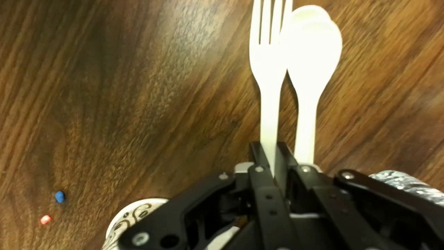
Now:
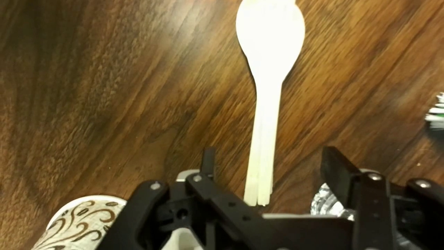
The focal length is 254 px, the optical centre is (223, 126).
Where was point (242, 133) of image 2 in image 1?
[284, 138]
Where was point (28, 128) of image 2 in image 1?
[92, 140]
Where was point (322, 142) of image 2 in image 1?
[358, 144]
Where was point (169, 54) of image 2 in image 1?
[217, 69]
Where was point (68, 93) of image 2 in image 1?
[127, 107]
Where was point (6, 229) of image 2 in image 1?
[72, 230]
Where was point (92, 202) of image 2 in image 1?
[149, 204]
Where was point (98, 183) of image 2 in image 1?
[153, 187]
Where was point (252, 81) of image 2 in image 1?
[292, 90]
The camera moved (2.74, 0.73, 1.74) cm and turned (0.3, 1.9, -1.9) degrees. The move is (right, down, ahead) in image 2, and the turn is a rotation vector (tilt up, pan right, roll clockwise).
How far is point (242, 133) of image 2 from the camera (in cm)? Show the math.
Same point in image 1: (284, 138)
Lens distortion: small
With the camera's turn undone = (284, 138) rotated by (-0.3, -1.9, 1.9) degrees = (275, 141)
Shift in x = 275 - 242 = 33 px
Pixels from centre = 275 - 223 = 52 px
Depth = (focal length * move right - pixels from centre * move ahead) / shift = (254 * 2.74 - 52 * 1.74) / 33 = (695.96 - 90.48) / 33 = 605.48 / 33 = 18.3 cm
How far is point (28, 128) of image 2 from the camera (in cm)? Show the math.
Same point in image 1: (92, 140)
Lens distortion: small
With the camera's turn undone = (92, 140) rotated by (-0.3, -1.9, 1.9) degrees = (81, 137)
Shift in x = 81 - 28 = 53 px
Pixels from centre = 81 - 223 = -142 px
Depth = (focal length * move right - pixels from centre * move ahead) / shift = (254 * 2.74 - (-142) * 1.74) / 53 = (695.96 - (-247.08)) / 53 = 943.04 / 53 = 17.8 cm
